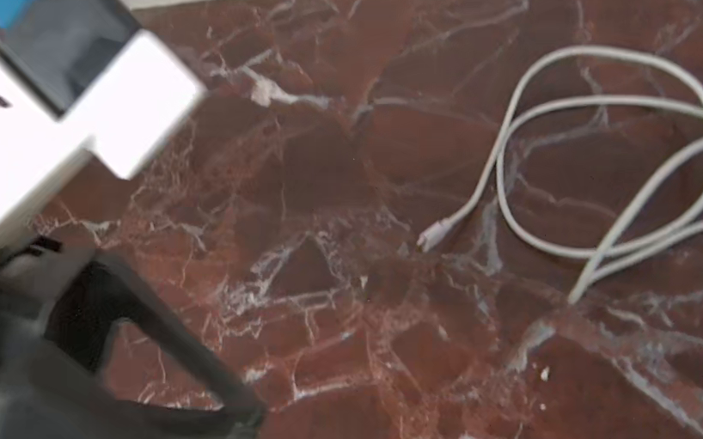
Report the depth value at the surface at [255, 71]. Give it in cm.

approximately 45.6 cm

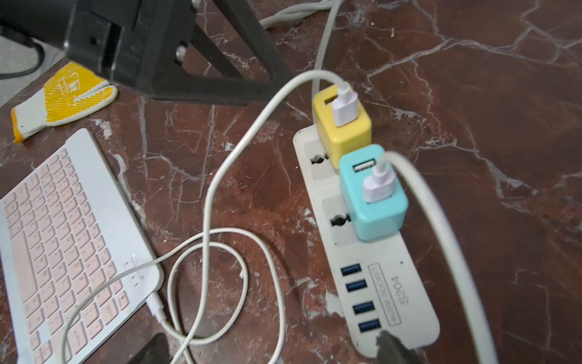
Report the depth value at the surface at [571, 363]. Give it in cm.

approximately 15.5 cm

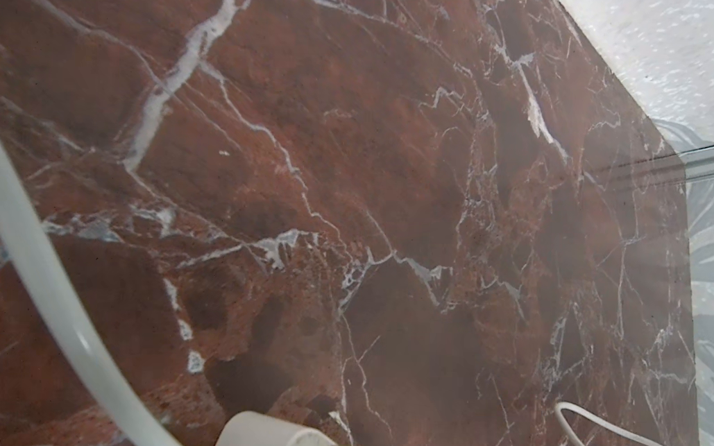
Report the depth value at the surface at [356, 165]. Give it in cm.

approximately 19.6 cm

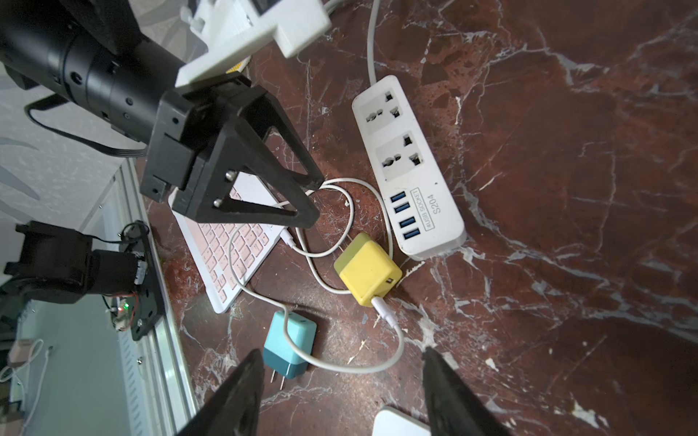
Report the depth value at the surface at [315, 391]. Give it in cm.

approximately 22.8 cm

